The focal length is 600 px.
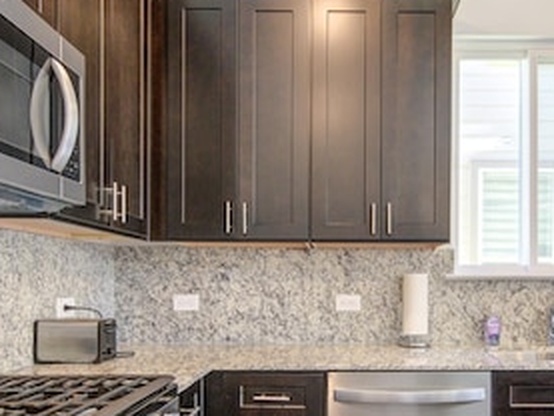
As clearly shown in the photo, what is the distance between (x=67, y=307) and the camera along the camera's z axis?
8.19ft

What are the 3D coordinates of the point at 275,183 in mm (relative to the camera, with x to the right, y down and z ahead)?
(4, -95, 2561)

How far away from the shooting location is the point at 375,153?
8.28 ft

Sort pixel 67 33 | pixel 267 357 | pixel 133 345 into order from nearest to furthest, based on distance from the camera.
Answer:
1. pixel 67 33
2. pixel 267 357
3. pixel 133 345

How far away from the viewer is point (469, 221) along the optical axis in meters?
2.85

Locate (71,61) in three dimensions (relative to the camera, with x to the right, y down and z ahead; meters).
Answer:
(-0.50, -0.35, 1.61)

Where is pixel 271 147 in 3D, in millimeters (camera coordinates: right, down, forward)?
(-11, -245, 2579)

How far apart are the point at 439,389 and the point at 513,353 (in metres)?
0.58

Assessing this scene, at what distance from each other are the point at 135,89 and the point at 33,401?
4.55ft

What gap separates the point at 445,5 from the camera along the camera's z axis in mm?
2538

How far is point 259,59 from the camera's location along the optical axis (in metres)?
2.62

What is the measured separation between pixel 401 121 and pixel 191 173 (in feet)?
2.98

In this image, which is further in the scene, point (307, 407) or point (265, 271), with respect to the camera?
point (265, 271)

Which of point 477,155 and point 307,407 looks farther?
point 477,155

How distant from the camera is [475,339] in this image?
2718mm

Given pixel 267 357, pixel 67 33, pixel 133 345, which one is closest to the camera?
pixel 67 33

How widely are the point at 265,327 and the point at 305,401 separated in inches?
25.7

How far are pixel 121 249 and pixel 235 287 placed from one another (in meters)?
0.58

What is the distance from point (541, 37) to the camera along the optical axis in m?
2.88

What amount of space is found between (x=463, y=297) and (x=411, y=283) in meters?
0.31

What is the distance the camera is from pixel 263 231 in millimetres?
2546

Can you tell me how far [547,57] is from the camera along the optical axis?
2.92 m
